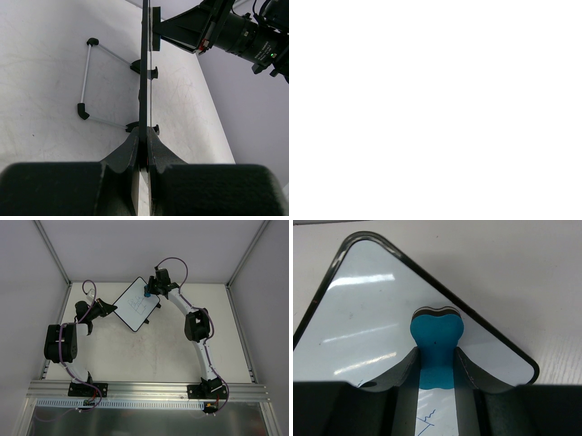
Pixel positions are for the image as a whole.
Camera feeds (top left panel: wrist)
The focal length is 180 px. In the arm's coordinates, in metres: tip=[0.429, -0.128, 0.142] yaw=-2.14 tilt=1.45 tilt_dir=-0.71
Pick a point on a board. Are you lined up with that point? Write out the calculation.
Board: pixel (144, 68)
Spot straight below the gripper: (68, 156)
Gap right in the picture: about -0.021 m (measured parallel to the ground, though from here the point appears right of the landing spot)
Gap up in the picture: about 0.044 m
Picture right, in the arm's axes = (cos(yaw), sin(yaw)) = (cos(-2.14), sin(-2.14)) = (-0.539, -0.842)
Picture up, in the arm's axes = (-sin(yaw), cos(yaw)) = (0.842, -0.539)
Move = gap right * picture right + gap up * picture up = -0.021 * (-0.539, -0.842) + 0.044 * (0.842, -0.539) = (0.048, -0.006) m
New position = tip + move = (0.429, -0.128) + (0.048, -0.006) = (0.477, -0.134) m
Length of the move = sqrt(0.048^2 + (-0.006)^2) = 0.048 m
Lined up (within 0.02 m)? 0.048 >= 0.02, so no
